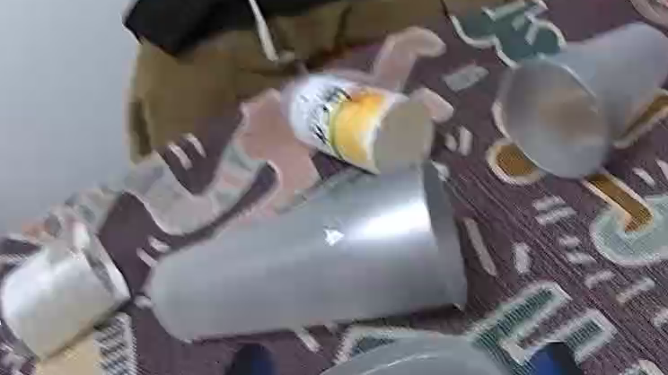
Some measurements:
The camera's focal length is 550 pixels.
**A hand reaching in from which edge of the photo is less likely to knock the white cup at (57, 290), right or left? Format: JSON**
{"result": "right"}

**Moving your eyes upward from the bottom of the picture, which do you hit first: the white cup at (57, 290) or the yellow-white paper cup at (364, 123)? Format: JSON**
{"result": "the white cup"}

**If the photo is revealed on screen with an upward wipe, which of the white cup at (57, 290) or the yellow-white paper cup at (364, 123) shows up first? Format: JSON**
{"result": "the white cup"}

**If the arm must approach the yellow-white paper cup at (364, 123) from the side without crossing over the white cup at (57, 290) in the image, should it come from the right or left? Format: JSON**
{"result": "right"}

